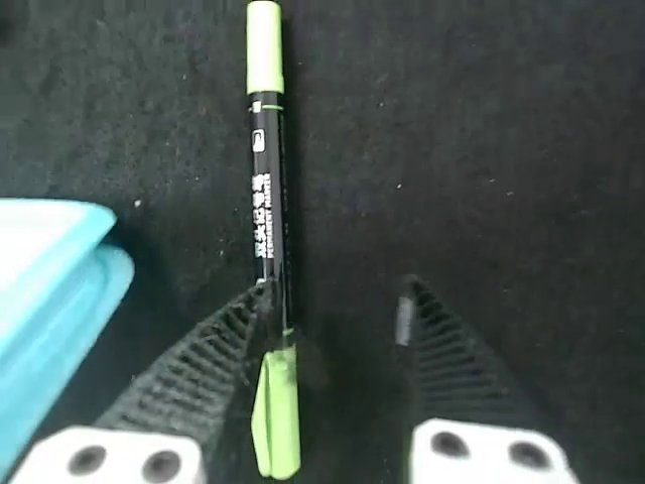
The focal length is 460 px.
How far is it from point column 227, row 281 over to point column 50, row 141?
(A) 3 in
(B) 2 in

(A) 3 in

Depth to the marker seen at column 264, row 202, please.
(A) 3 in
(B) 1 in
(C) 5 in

(C) 5 in

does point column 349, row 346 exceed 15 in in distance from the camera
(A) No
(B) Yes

(A) No

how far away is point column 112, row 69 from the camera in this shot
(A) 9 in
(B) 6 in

(B) 6 in

